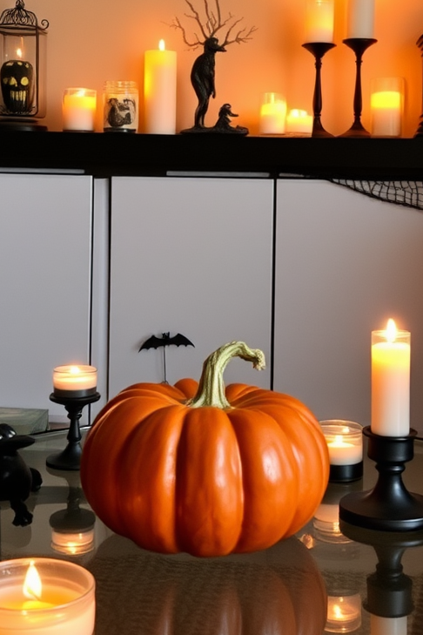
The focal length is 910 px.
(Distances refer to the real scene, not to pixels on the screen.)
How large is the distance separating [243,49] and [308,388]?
1.03 m

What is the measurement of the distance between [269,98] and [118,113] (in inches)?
17.2

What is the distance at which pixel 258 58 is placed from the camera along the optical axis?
8.74 feet

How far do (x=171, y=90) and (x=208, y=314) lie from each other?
689mm

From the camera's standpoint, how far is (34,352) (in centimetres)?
245

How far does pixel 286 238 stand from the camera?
7.74 ft

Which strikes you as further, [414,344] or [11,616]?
[414,344]

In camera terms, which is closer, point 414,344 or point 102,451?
point 102,451

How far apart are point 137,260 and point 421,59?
1.03 m

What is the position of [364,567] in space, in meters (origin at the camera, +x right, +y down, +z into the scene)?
(0.13, 0.21, 0.79)

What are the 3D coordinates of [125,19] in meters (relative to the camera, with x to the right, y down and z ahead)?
(-0.26, -0.90, 2.69)

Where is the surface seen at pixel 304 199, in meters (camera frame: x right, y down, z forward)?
(0.24, -0.31, 2.35)

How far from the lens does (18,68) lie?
2.62 m

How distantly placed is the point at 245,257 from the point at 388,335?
4.73ft

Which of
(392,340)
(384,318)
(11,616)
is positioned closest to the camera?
(11,616)

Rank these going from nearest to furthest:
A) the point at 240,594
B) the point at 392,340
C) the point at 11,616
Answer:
the point at 11,616 → the point at 240,594 → the point at 392,340

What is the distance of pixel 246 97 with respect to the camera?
2686mm

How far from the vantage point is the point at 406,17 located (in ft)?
8.55

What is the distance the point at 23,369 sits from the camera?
245cm

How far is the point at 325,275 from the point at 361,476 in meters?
1.35

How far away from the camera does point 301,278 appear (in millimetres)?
2371

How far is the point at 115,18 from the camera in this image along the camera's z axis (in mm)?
2695

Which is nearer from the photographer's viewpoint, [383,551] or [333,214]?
[383,551]
